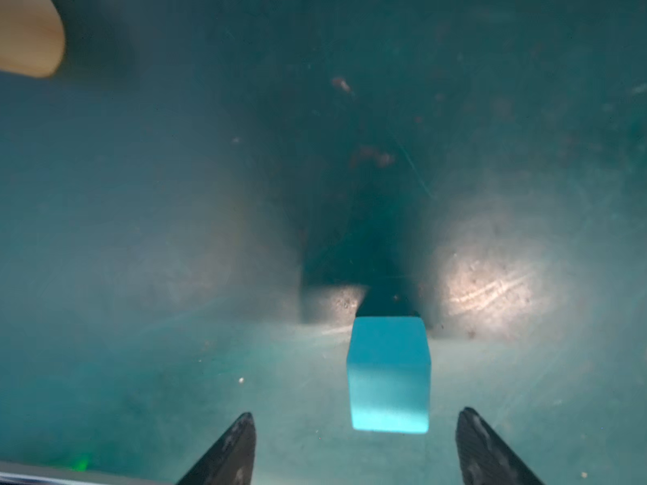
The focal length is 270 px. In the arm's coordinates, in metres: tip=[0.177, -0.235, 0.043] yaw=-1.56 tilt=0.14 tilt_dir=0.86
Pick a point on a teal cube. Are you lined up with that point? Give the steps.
Teal cube: at (388, 361)
Going straight down, the gripper lands at: (353, 410)
Error right in the image ≈ 0.011 m
Error up in the image ≈ 0.019 m
Image right, in the arm's axes = (cos(yaw), sin(yaw)) = (cos(-1.56), sin(-1.56)) = (0.011, -1.000)
Image up, in the arm's axes = (-sin(yaw), cos(yaw)) = (1.000, 0.011)
Move = error right · image right + error up · image up = 0.011 · (0.011, -1.000) + 0.019 · (1.000, 0.011) = (0.019, -0.011) m
Target = tip + move = (0.177, -0.235) + (0.019, -0.011) = (0.196, -0.246) m
Distance to move = √(0.019² + (-0.011)²) = 0.022 m
Lined up (within 0.02 m)? 0.022 ≥ 0.02, so no
